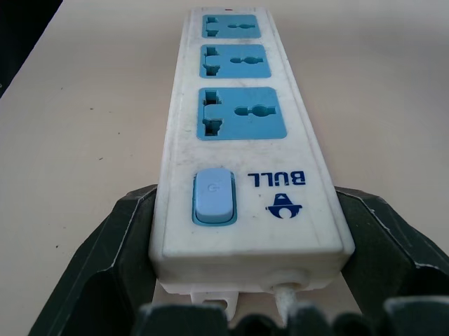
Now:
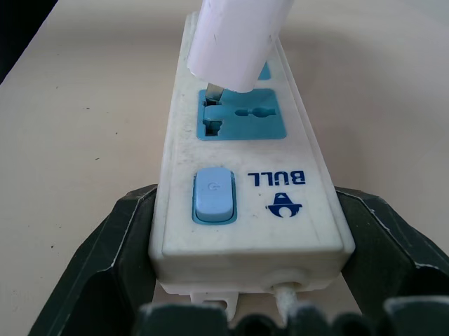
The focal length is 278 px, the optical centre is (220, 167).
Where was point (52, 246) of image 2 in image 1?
[57, 246]
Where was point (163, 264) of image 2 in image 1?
[164, 265]
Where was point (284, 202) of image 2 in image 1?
[284, 203]
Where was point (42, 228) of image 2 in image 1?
[48, 226]
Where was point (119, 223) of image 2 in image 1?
on the gripper
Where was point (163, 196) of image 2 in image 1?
[162, 197]
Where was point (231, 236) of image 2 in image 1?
[230, 236]
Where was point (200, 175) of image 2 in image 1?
[200, 176]
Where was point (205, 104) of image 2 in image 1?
[204, 103]
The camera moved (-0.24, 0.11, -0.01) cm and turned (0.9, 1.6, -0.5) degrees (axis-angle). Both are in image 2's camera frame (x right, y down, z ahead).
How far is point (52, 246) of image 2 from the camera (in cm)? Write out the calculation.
Match in image 1: (57, 246)
Lens distortion: small
Corrected for the turn = (57, 246) rotated by (-0.9, -1.6, 0.5) degrees = (45, 251)
Parallax in x = 45 − 52 = -7 px, too small to triangulate
Depth by eye ≈ 11.0 cm
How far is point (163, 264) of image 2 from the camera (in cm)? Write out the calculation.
Match in image 1: (164, 265)
Lens distortion: small
Corrected for the turn = (164, 265) rotated by (-0.9, -1.6, 0.5) degrees = (155, 270)
Parallax in x = 155 − 163 = -8 px, too small to triangulate
Depth by eye ≈ 7.0 cm
